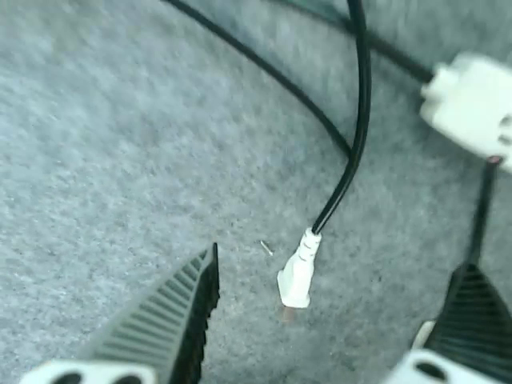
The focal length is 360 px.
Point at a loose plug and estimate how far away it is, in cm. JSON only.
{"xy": [296, 276], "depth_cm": 17.6}
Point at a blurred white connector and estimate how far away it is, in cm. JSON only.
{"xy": [476, 109], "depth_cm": 13.5}
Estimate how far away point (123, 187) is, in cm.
17.1
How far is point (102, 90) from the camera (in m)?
0.149
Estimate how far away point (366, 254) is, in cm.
19.3
